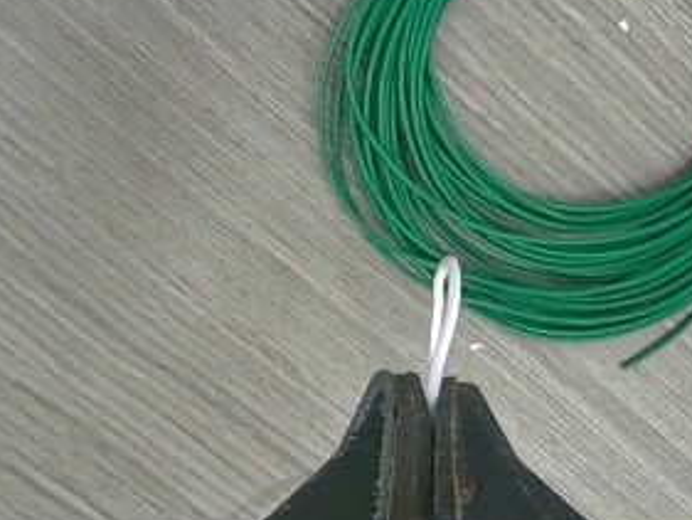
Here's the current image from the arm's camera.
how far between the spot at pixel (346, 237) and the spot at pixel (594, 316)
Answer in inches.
That's roughly 2.9 in.

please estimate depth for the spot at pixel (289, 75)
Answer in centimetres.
Its depth is about 25.8 cm.

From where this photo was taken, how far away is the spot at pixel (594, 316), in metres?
Around 0.268 m.

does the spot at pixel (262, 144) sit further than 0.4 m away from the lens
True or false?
False

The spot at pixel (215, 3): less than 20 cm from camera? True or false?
False

